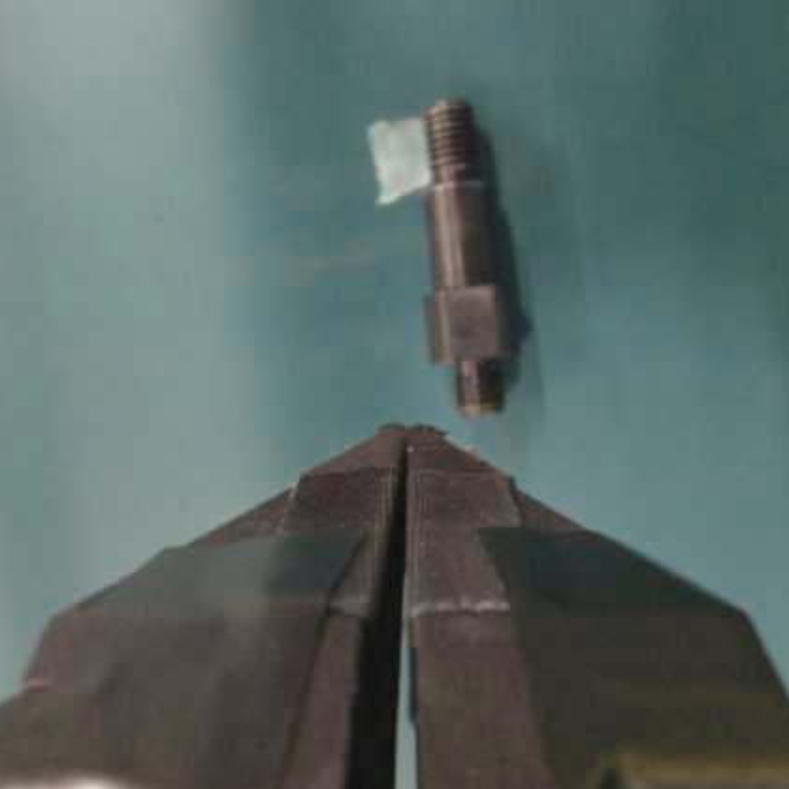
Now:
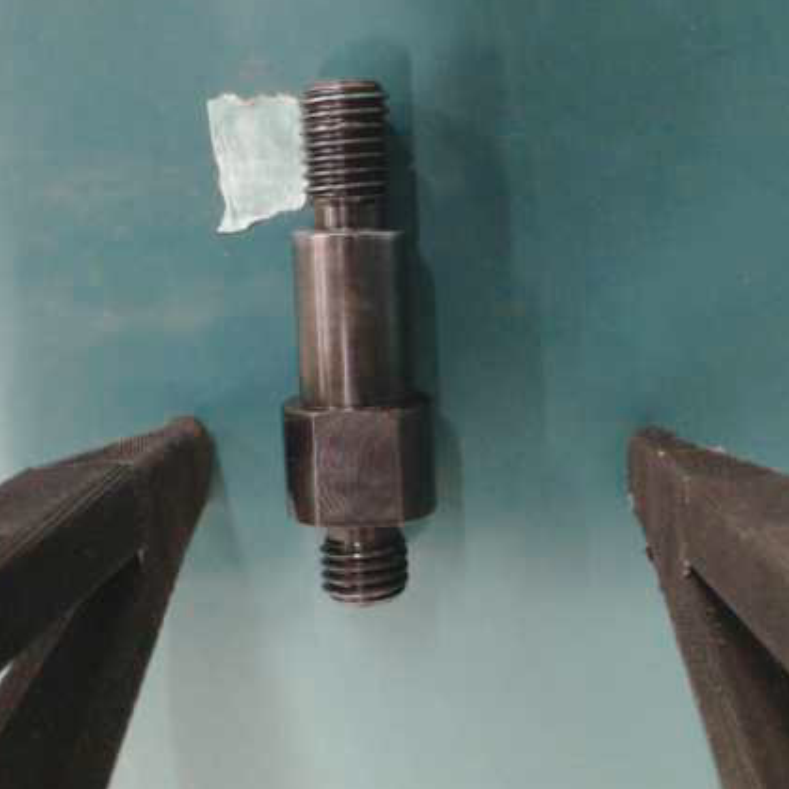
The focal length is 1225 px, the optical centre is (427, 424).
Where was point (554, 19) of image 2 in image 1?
[569, 61]
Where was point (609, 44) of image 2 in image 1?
[603, 71]
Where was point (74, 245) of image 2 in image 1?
[295, 220]
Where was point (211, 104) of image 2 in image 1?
[370, 128]
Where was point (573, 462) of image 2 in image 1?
[609, 333]
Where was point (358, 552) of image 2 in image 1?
[474, 377]
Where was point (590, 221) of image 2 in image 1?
[603, 178]
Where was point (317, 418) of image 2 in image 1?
[443, 296]
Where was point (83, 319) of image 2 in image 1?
[301, 264]
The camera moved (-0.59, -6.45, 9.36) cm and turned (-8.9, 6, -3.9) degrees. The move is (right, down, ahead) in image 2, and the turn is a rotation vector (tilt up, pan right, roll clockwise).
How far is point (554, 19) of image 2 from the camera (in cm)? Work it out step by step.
Match in image 1: (569, 61)
Lens distortion: small
Corrected for the turn = (569, 61) rotated by (8.9, -6, 3.9) degrees = (477, -147)
Shift in y = -147 - 19 = -166 px
Pixels from centre = -147 - 424 = -571 px
Depth = (focal length × move down - pixels from centre × move ahead) / shift = (1225 × (-6.45) - (-571) × 9.36) / (-166) = (-7901.25 - (-5344.56)) / (-166) = -2556.69 / (-166) = 15.4 cm
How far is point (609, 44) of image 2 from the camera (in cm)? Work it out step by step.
Match in image 1: (603, 71)
Lens distortion: small
Corrected for the turn = (603, 71) rotated by (8.9, -6, 3.9) degrees = (511, -132)
Shift in y = -132 - 44 = -176 px
Pixels from centre = -132 - 424 = -556 px
Depth = (focal length × move down - pixels from centre × move ahead) / shift = (1225 × (-6.45) - (-556) × 9.36) / (-176) = (-7901.25 - (-5204.16)) / (-176) = -2697.09 / (-176) = 15.3 cm
